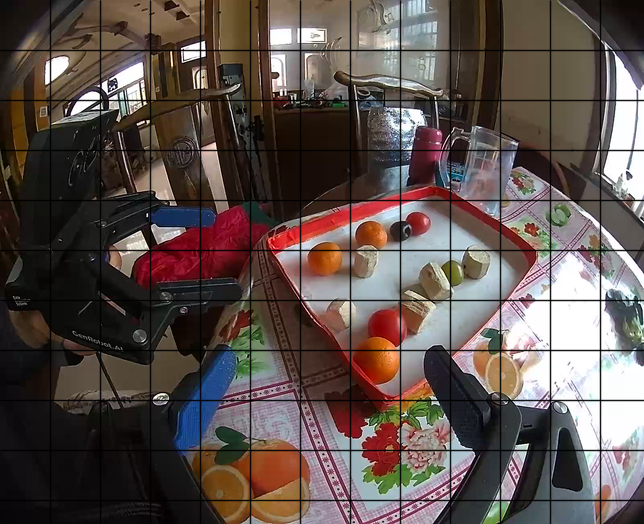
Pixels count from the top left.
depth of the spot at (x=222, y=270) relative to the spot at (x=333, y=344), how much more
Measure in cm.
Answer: 42.8 cm.
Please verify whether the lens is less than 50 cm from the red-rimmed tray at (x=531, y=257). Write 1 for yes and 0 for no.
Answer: 1
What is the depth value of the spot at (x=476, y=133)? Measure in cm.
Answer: 28.3 cm.
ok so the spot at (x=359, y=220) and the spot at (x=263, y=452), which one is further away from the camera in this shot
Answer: The spot at (x=359, y=220).
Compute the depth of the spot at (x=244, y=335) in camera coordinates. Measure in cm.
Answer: 21.3 cm.
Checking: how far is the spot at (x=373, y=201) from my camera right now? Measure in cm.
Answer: 32.2 cm.
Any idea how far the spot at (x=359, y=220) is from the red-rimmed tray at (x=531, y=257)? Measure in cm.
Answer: 25.3 cm.
